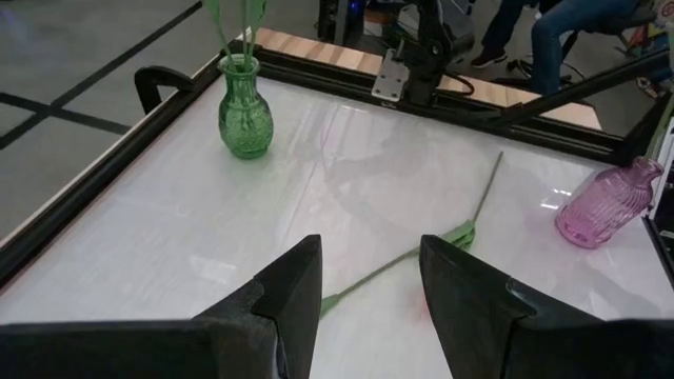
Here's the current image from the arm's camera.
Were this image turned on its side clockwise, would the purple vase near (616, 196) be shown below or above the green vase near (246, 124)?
Below.

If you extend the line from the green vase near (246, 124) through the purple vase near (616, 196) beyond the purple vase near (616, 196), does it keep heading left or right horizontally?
Right.

